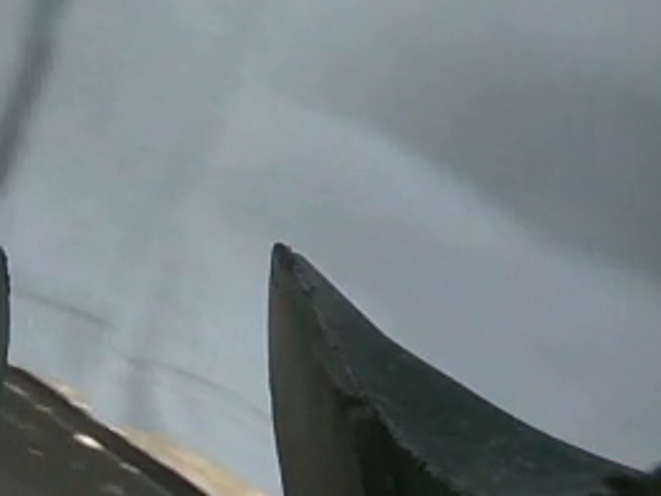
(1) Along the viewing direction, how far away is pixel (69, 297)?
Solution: Maybe 250 mm.
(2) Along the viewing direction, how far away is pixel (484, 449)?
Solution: Maybe 81 mm.
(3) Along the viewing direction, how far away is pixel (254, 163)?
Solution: Maybe 212 mm.
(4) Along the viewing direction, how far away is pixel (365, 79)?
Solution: Maybe 193 mm.
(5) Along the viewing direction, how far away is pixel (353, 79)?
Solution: Maybe 194 mm.
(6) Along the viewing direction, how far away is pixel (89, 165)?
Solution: Maybe 228 mm.
